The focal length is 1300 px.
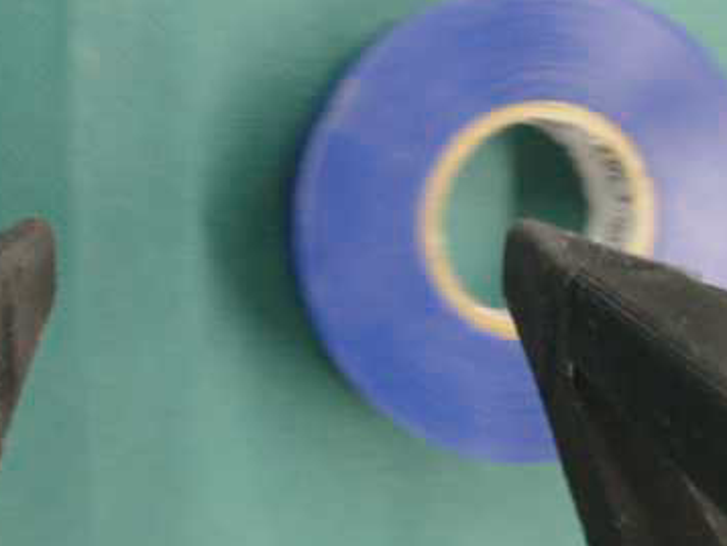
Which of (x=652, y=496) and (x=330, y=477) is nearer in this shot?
(x=652, y=496)

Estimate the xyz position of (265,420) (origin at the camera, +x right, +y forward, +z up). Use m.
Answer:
(-0.016, 0.214, -0.024)

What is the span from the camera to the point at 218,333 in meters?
0.211

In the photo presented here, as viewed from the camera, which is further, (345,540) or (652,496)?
(345,540)

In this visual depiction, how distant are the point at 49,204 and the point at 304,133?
0.140 feet

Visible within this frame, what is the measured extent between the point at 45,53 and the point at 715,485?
13.3cm

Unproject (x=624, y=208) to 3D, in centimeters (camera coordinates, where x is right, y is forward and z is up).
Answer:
(4.1, 21.2, 1.0)

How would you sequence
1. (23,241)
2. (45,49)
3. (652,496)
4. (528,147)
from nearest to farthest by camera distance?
(652,496) < (23,241) < (45,49) < (528,147)

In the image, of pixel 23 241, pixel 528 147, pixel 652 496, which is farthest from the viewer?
pixel 528 147

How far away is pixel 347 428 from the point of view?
21.7 centimetres

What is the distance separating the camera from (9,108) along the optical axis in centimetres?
20.0

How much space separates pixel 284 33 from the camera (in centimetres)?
21.0

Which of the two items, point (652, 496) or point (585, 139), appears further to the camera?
point (585, 139)

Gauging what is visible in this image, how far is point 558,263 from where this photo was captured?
0.472ft

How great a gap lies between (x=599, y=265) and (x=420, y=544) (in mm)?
94

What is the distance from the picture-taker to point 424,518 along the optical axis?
222 mm

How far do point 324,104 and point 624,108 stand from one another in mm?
47

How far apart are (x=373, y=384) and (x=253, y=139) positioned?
0.044 m

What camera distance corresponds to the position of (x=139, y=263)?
207mm

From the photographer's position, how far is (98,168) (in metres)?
0.204

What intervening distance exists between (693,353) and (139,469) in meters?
0.120

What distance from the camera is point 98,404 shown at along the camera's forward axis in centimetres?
20.7

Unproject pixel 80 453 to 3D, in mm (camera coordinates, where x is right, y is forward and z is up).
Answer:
(-45, 207, -29)
